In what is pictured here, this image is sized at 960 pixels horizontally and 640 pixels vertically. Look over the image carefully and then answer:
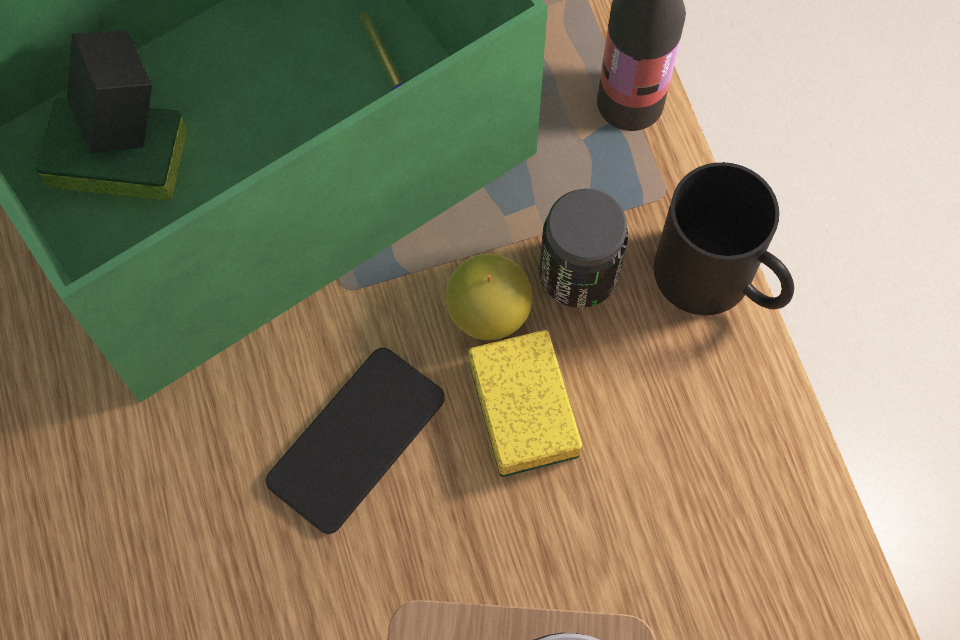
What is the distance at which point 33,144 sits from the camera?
118.3cm

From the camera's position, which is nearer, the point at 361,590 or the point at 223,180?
the point at 361,590

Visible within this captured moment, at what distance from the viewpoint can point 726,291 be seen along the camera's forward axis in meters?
1.08

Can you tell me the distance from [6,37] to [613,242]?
525 mm

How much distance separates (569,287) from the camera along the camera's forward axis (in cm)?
108.7

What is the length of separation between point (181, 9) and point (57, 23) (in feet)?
0.41

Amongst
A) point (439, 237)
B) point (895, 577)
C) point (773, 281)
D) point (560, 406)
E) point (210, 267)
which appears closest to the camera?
point (210, 267)

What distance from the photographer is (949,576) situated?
1.69 m

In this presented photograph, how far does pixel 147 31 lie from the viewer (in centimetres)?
120.7

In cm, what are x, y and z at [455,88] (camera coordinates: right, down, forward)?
(-1.8, -17.1, 99.2)

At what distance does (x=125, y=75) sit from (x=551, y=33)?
38.4cm

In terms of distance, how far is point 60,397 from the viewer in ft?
3.61

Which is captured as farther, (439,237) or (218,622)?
(439,237)

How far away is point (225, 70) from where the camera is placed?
1.21 meters

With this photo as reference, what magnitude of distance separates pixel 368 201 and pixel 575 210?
162 millimetres

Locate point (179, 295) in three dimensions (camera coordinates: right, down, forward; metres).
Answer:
(-0.221, -0.018, 0.990)

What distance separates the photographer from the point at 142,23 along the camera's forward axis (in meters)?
1.19
